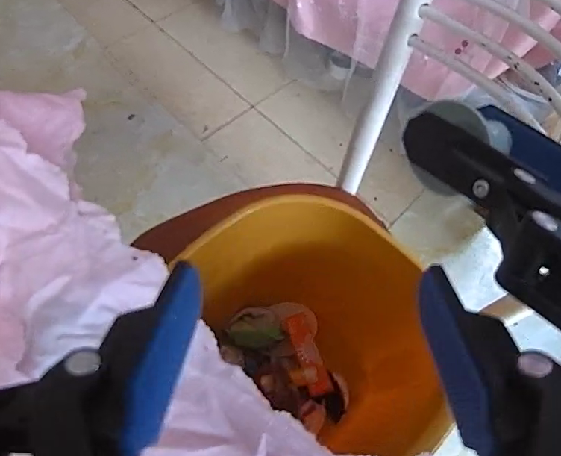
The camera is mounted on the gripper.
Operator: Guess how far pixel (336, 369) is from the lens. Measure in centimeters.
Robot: 50
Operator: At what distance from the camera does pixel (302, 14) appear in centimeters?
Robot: 108
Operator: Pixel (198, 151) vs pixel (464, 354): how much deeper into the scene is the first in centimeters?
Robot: 107
